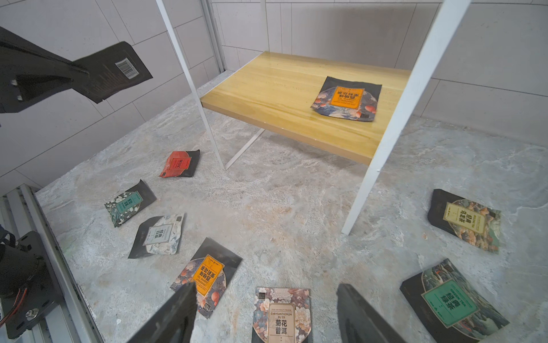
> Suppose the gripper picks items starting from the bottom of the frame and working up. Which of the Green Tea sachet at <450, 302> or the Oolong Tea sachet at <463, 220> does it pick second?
the Oolong Tea sachet
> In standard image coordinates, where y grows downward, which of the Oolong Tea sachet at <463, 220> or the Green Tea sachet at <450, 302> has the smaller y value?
the Oolong Tea sachet
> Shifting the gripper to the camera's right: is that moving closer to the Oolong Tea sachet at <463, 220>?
yes
